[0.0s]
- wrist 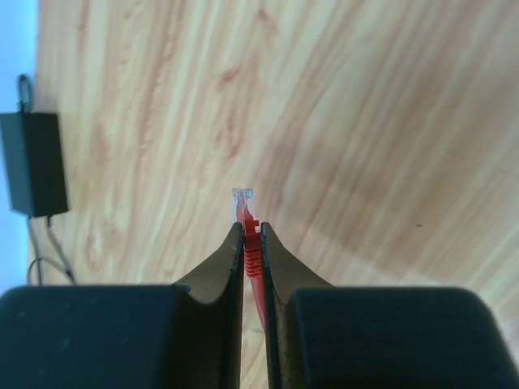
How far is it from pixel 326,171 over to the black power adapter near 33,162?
0.293 meters.
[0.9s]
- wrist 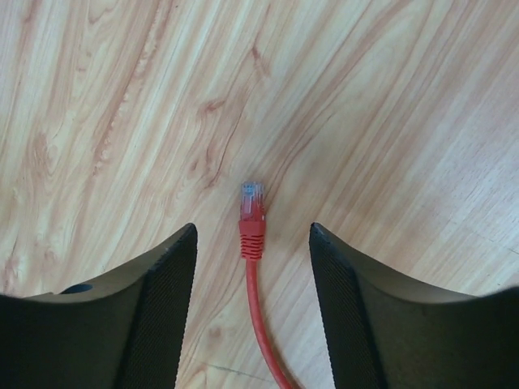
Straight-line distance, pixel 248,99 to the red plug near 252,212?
0.063 meters.
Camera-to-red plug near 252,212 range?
0.174 meters.
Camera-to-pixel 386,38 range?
0.147 meters.
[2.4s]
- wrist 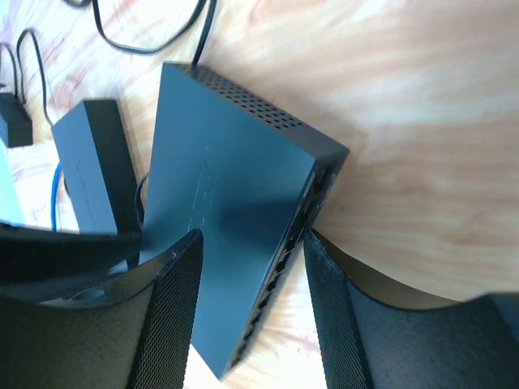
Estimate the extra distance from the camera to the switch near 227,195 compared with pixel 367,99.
0.026 meters.
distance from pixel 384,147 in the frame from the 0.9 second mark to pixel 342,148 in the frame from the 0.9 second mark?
0.020 meters.
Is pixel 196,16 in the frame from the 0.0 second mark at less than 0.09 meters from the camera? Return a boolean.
False
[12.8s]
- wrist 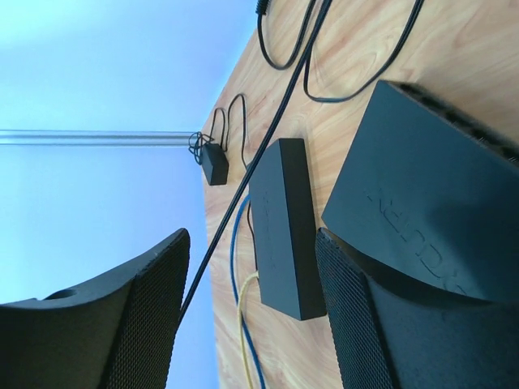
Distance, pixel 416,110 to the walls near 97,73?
0.483 meters.
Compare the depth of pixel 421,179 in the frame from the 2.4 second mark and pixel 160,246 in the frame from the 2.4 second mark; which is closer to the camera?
Pixel 421,179 in the frame from the 2.4 second mark.
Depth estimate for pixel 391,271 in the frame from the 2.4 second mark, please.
0.126 meters.
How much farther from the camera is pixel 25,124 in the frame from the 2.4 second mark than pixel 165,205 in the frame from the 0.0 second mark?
0.184 meters.
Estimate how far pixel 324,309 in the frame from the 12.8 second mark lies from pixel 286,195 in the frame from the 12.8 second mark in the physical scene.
0.102 meters.
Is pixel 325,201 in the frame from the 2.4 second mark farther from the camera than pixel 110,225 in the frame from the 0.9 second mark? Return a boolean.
False
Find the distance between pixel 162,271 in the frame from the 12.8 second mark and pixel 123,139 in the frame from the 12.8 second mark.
0.739 meters.
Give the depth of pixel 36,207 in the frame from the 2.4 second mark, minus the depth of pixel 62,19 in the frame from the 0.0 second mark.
0.249 meters.
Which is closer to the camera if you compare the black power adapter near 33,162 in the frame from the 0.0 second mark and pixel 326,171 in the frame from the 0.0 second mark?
Pixel 326,171 in the frame from the 0.0 second mark.
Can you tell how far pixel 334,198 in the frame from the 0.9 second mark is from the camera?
0.163 meters.
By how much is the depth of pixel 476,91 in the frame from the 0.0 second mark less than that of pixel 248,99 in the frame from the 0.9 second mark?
0.054 meters.
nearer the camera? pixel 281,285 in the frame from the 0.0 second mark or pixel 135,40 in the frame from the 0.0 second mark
Pixel 281,285 in the frame from the 0.0 second mark.
